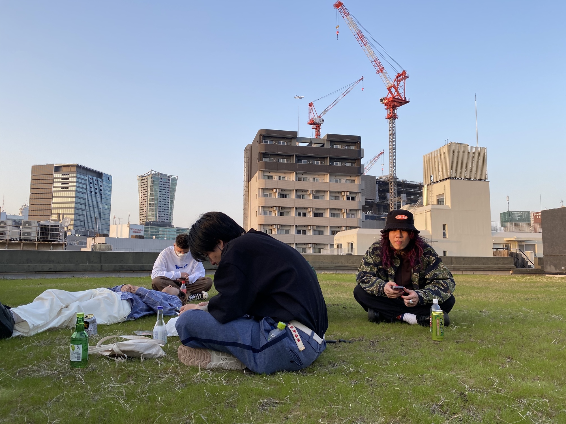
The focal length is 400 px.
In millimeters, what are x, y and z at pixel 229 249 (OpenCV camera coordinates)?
(-409, 285, 3047)

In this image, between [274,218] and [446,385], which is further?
[274,218]

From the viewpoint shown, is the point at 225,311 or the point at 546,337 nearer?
the point at 225,311

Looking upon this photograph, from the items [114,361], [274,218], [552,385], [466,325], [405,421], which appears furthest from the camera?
[274,218]

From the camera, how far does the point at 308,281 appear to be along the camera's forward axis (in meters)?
3.21

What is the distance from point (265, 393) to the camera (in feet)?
8.85

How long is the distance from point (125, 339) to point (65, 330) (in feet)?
4.18

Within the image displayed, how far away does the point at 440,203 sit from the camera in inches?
1925

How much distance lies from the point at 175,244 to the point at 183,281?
736 mm

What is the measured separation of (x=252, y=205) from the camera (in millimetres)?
78938

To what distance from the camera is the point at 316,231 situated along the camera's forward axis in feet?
249

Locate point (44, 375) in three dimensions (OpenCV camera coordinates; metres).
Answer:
(-1.82, 1.25, 3.03)

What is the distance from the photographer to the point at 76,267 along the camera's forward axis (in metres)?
16.4

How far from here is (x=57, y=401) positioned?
2490mm

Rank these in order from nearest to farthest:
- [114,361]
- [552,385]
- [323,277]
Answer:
1. [552,385]
2. [114,361]
3. [323,277]

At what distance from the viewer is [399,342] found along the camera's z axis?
14.5ft

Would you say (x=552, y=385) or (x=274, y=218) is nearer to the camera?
(x=552, y=385)

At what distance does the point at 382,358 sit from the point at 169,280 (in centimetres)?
514

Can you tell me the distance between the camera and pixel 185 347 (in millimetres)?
3404

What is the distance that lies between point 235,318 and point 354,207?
7694cm

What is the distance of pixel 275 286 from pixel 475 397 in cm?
155

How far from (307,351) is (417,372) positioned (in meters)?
0.91

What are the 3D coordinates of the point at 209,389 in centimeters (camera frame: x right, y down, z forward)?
(-50, 122, 273)
